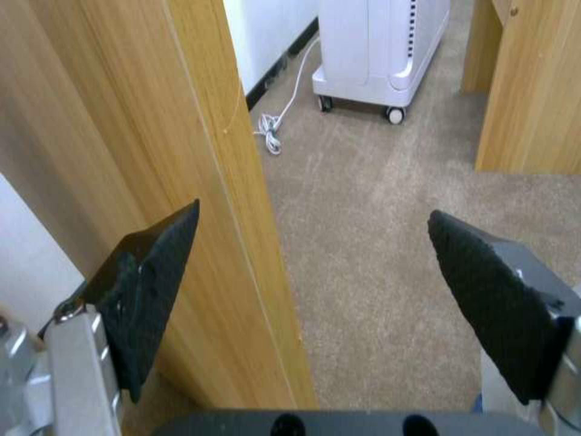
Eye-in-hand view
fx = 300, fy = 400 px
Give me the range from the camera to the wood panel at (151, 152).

~143mm

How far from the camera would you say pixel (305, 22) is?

~1415mm

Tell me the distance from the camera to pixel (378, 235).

~686mm

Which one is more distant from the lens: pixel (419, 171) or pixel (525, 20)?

Pixel (419, 171)

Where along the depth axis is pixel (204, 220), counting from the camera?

~149mm

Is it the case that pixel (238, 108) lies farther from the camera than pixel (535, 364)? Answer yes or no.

Yes

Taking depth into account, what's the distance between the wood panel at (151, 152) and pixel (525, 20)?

~693mm

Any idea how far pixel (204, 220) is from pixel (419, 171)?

~741mm

